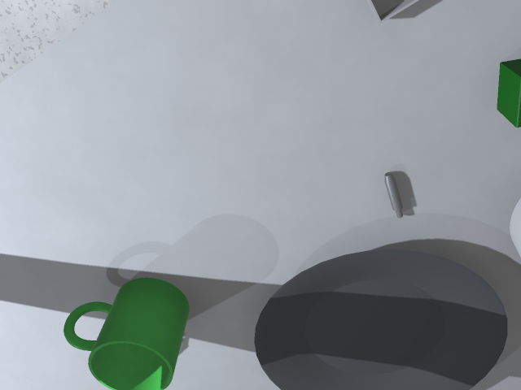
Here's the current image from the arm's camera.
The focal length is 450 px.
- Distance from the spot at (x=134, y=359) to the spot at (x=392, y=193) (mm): 324
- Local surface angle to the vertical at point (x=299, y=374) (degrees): 66
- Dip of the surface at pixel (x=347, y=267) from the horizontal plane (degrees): 24
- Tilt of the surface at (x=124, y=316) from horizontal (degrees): 90
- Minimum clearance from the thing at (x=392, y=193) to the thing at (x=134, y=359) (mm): 242
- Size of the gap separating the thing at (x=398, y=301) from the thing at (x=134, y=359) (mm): 76
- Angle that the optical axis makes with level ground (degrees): 58
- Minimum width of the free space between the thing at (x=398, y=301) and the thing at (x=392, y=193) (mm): 29
